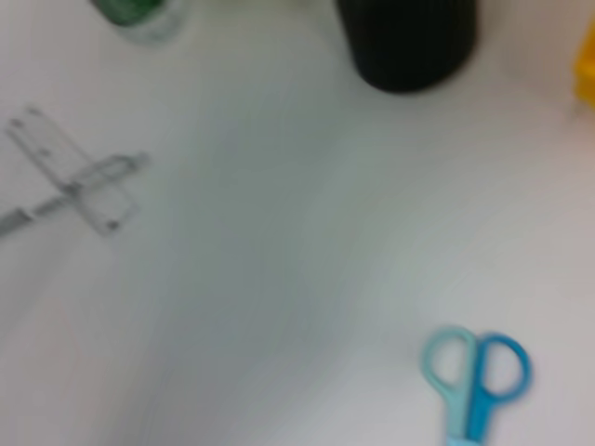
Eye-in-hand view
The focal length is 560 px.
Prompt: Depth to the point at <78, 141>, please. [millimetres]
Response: About 415 mm

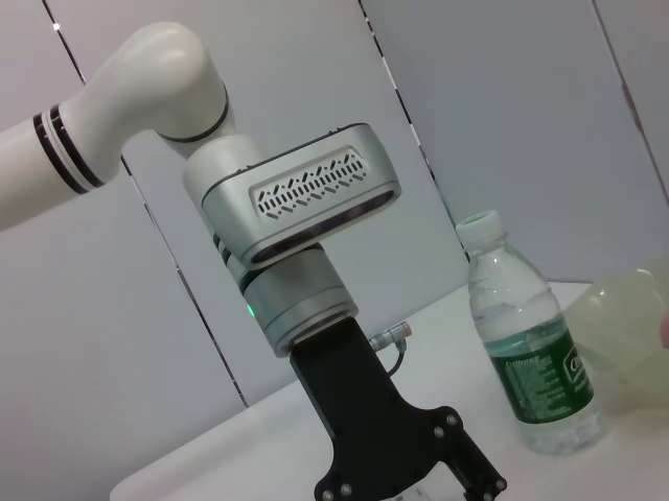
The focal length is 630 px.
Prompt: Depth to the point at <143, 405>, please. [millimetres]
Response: About 840 mm

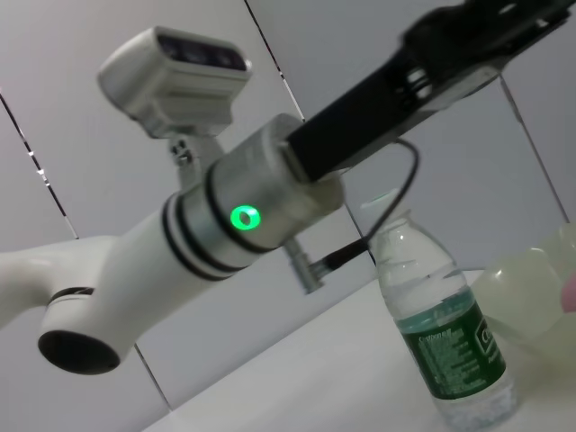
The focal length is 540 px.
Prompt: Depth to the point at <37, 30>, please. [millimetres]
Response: About 781 mm

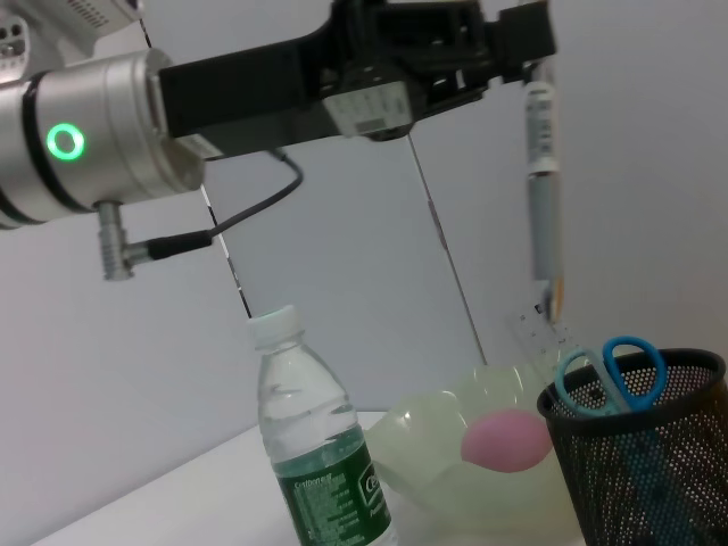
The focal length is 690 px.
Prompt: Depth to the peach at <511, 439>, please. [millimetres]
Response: About 458 mm

